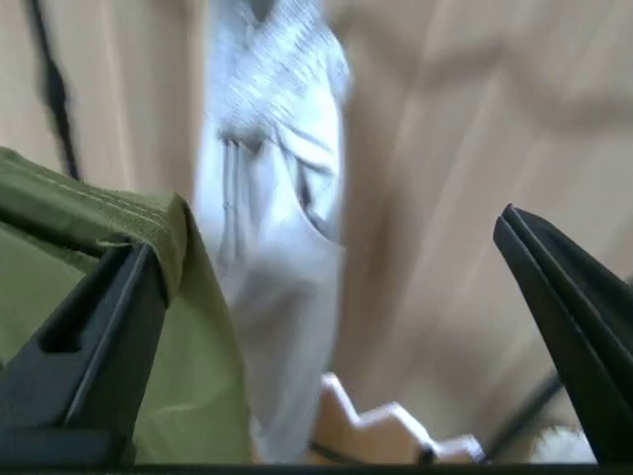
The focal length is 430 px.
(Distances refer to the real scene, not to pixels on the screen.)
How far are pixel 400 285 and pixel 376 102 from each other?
1.344 ft

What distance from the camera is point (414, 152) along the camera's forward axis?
72.3 centimetres

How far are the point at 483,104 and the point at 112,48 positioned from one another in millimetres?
629

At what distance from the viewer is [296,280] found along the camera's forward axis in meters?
0.343

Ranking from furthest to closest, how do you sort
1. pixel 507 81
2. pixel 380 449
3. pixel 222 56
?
pixel 380 449 > pixel 507 81 > pixel 222 56

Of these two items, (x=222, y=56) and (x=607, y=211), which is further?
(x=607, y=211)

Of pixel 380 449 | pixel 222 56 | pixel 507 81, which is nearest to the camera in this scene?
pixel 222 56

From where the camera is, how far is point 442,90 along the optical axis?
0.656m

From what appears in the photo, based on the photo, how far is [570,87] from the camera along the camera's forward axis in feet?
2.001

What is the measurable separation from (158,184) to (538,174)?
0.767 meters

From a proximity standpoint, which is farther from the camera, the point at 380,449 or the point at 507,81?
the point at 380,449

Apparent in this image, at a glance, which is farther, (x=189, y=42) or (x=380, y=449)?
(x=380, y=449)

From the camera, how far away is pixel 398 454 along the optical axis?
1.126 metres

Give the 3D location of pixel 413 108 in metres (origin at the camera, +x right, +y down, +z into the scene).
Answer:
(0.154, -0.204, 0.681)

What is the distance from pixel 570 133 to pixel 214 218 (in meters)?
0.547

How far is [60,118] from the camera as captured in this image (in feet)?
2.027

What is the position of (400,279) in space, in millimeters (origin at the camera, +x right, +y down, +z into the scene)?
(179, 89, 917)

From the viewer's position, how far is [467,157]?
71.6cm

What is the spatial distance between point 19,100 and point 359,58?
726 millimetres

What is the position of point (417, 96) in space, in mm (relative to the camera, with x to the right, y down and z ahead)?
(158, -219, 669)

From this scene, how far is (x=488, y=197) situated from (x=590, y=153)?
0.535ft

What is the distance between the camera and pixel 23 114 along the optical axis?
900mm

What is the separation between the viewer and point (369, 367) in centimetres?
115.9
